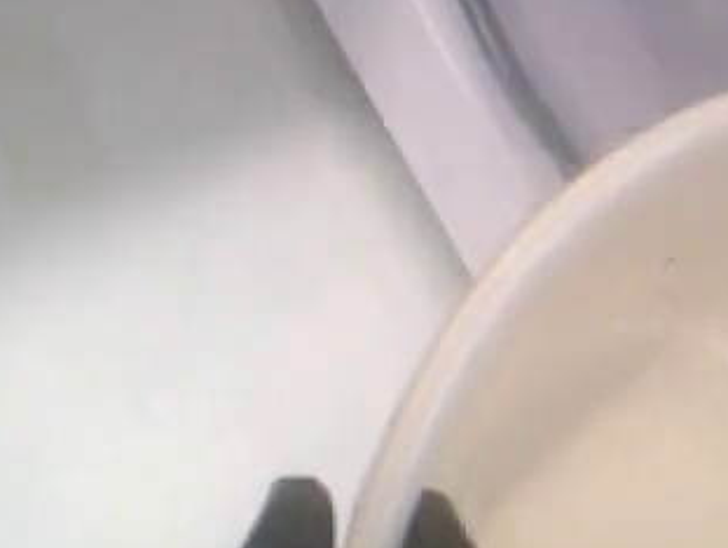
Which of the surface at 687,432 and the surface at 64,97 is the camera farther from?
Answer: surface at 64,97
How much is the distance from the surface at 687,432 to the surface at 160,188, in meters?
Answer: 0.146
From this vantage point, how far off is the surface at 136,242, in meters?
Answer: 0.256
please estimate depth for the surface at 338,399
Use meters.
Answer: 0.266
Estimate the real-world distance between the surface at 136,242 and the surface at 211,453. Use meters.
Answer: 0.050
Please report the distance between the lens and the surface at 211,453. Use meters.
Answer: 0.248
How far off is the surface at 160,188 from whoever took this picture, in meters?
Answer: 0.263
